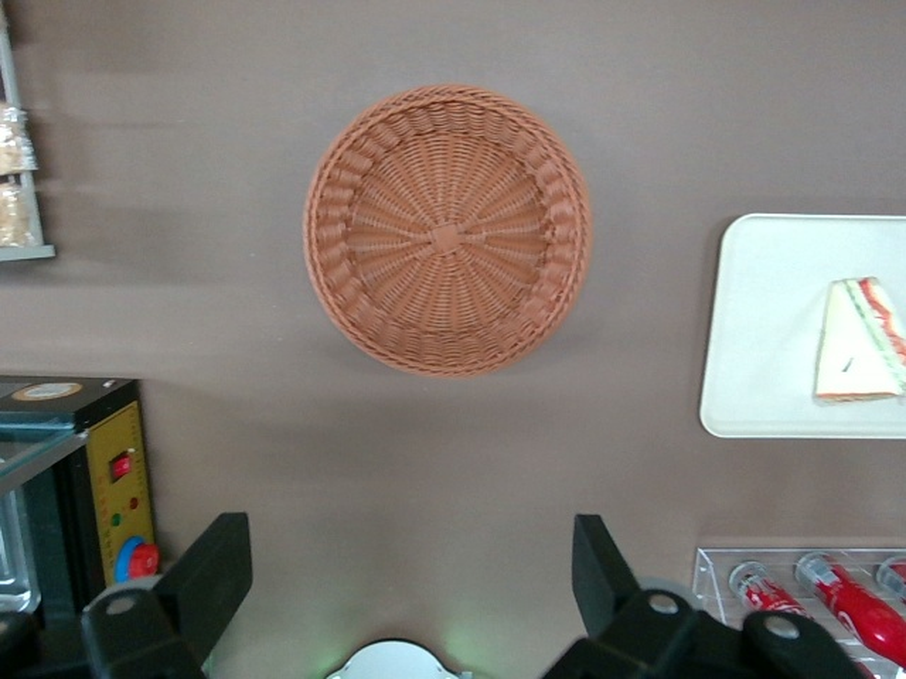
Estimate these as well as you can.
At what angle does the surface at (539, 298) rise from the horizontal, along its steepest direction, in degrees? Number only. 51
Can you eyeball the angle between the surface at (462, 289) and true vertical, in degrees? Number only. 89
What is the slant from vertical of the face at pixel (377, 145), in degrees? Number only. 39
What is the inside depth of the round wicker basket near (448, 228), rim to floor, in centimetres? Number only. 4.4
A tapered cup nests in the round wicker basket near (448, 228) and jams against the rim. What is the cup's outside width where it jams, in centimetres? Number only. 27.6
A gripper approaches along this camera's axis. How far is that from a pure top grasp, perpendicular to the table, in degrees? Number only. 13
